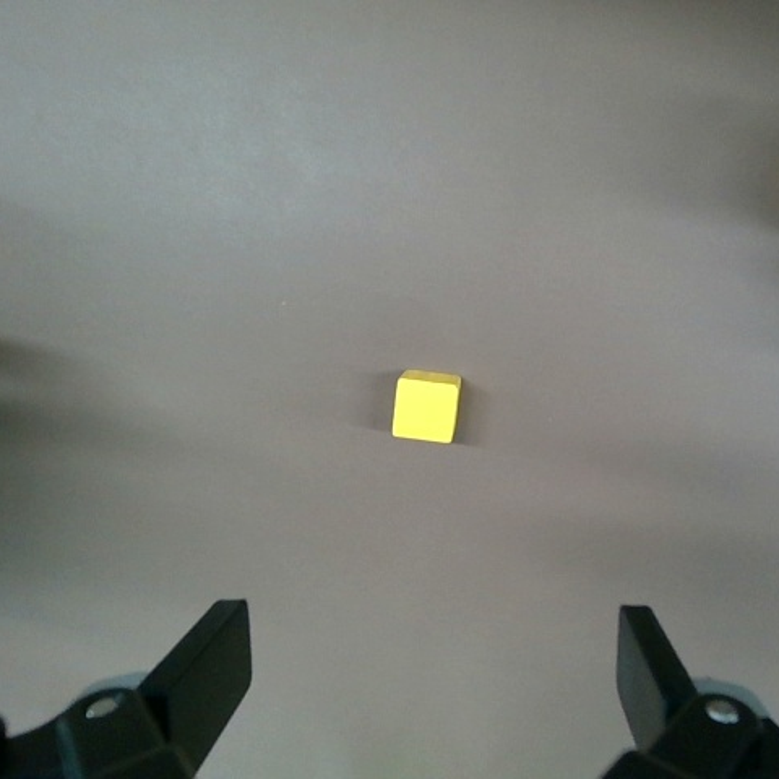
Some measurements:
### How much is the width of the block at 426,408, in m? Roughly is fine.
Just about 0.06 m.

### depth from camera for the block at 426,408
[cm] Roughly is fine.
The depth is 51 cm.

